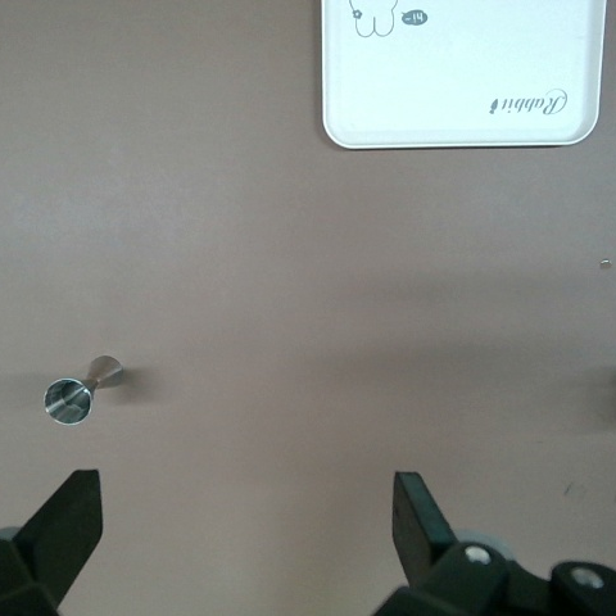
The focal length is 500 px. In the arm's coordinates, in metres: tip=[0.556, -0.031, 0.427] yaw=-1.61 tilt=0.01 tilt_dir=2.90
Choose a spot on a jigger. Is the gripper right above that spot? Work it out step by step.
Jigger: at (80, 389)
Where the gripper would land: (271, 329)
Offset right in the image ≈ -0.200 m
Offset up in the image ≈ -0.048 m
Image right, in the arm's axes = (cos(yaw), sin(yaw)) = (cos(-1.61), sin(-1.61)) = (-0.039, -0.999)
Image up, in the arm's axes = (-sin(yaw), cos(yaw)) = (0.999, -0.039)
Move = offset right * image right + offset up * image up = -0.200 * (-0.039, -0.999) + (-0.048) * (0.999, -0.039) = (-0.040, 0.202) m
Target = tip + move = (0.556, -0.031) + (-0.040, 0.202) = (0.516, 0.171) m
Distance to move = sqrt((-0.040)^2 + 0.202^2) = 0.206 m
Lined up (within 0.02 m)? 0.206 >= 0.02, so no
